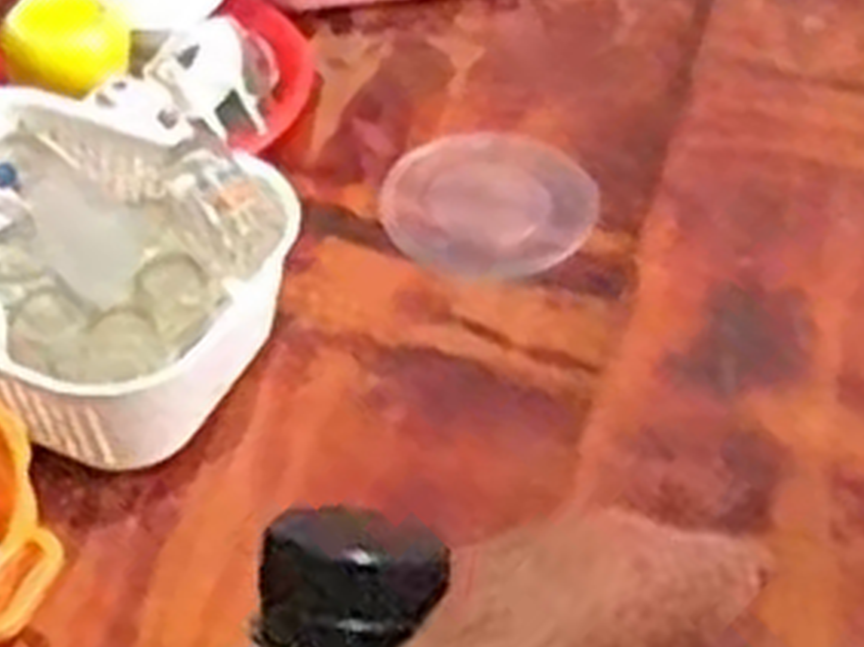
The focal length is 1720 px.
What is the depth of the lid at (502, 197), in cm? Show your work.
Edges: (376, 206), (599, 206)
True span ≈ 15.5 cm
Span in pixels = 599 - 376 = 223 px
Depth = focal length * true span / span in pixels = 1720 * 15.5 / 223 = 119.6 cm
